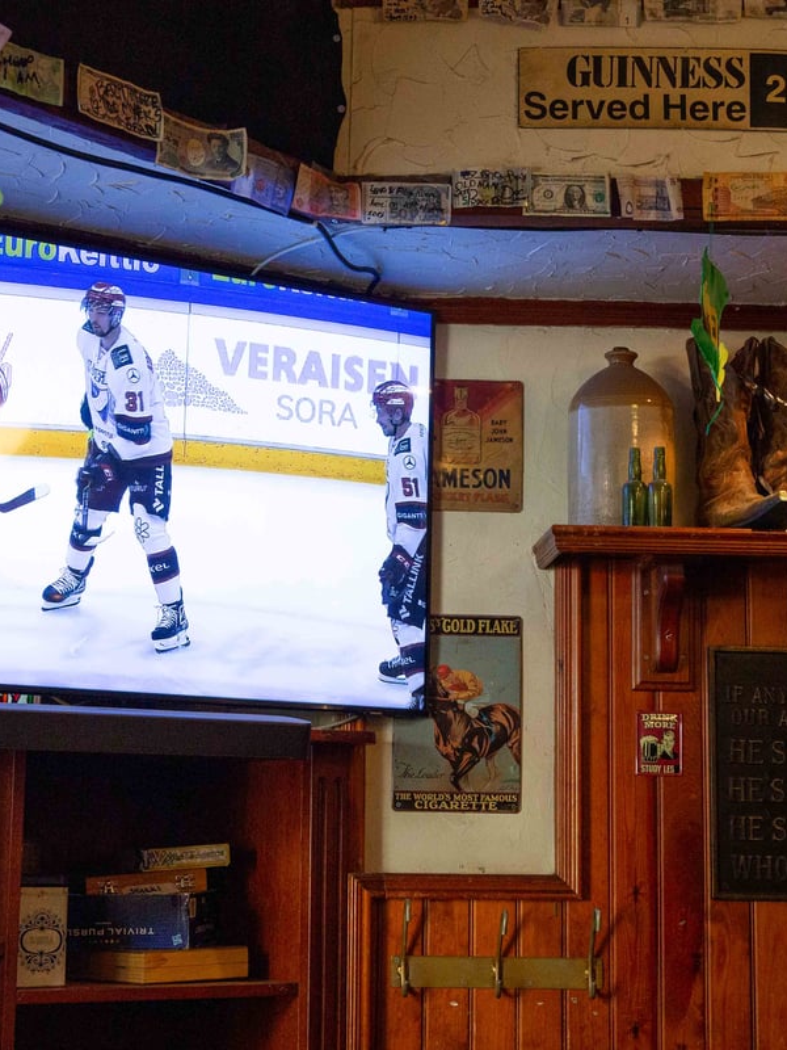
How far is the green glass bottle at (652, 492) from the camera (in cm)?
323.6
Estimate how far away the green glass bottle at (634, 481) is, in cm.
323.8
